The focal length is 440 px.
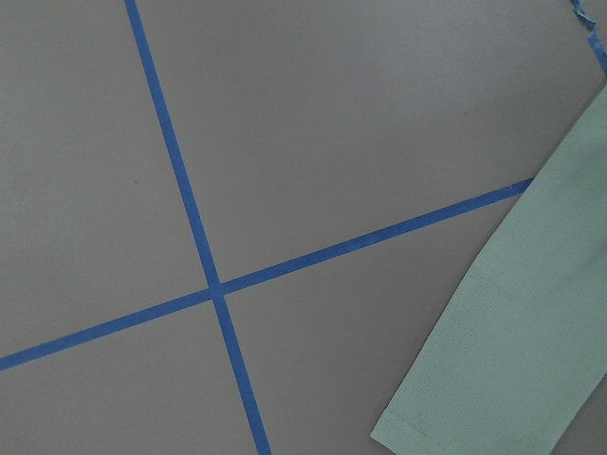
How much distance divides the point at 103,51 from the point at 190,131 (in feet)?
0.378

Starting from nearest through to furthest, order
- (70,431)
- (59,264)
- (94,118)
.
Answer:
(70,431) → (59,264) → (94,118)

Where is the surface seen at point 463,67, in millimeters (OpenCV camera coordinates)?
(145, -148, 402)

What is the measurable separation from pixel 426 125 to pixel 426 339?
0.185m

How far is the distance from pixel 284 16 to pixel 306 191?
0.560 ft

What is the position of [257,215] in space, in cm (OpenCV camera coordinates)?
(-4.0, -1.2, 37.6)

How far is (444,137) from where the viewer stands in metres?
0.389

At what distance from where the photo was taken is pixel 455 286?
364 mm

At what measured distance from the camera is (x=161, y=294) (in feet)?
1.191

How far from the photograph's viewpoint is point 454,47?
1.332 feet

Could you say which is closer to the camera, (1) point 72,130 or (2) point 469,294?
(2) point 469,294

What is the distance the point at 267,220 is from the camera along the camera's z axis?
37.5 centimetres

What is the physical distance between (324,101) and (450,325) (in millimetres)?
220

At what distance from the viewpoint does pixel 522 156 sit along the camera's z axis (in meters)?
0.386

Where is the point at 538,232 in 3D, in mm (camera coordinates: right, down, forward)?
(197, 2, 371)

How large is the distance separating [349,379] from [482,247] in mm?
155

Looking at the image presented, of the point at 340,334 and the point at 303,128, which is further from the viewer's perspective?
the point at 303,128

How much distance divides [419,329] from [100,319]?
260mm

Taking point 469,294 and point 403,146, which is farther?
point 403,146

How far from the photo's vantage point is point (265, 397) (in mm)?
348

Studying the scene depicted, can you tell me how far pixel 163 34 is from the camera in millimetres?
409

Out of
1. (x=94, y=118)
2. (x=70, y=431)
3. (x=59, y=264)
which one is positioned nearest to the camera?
(x=70, y=431)

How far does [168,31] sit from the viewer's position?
0.410m
